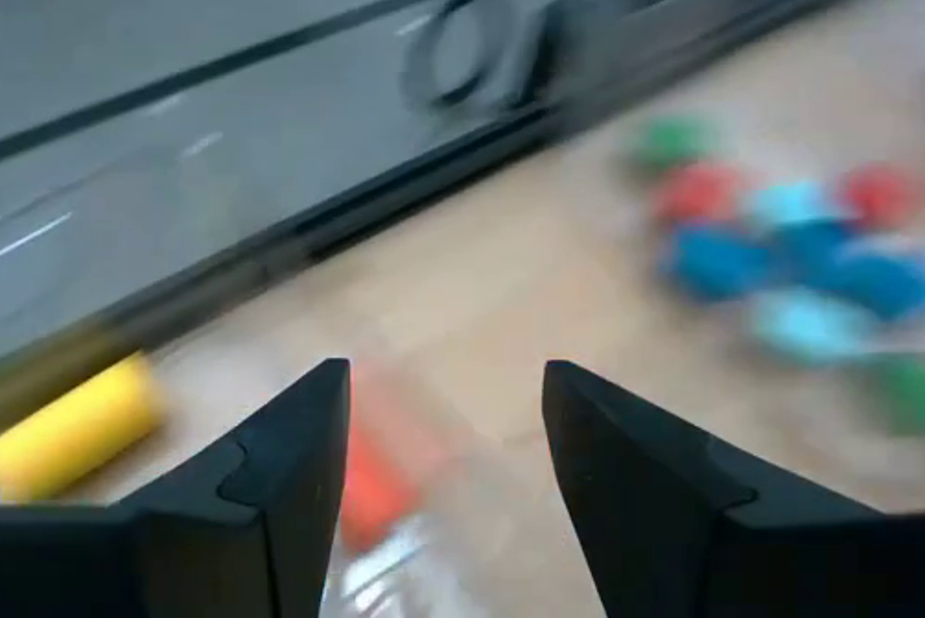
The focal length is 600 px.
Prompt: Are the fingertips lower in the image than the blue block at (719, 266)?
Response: Yes.

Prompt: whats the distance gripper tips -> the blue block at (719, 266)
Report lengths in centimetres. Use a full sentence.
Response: Distance from the claw tips to the blue block at (719, 266) is estimated at 22.5 centimetres.

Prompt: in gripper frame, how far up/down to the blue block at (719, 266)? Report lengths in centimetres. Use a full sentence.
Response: For the arm to point straight at the blue block at (719, 266), its up/down shift in gripper coordinates is 2.8 centimetres down.

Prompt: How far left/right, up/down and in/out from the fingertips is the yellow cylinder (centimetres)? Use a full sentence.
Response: Getting the fingertips onto the yellow cylinder requires moving 12.3 centimetres to the left, 6.4 centimetres down and 8.4 centimetres forward.

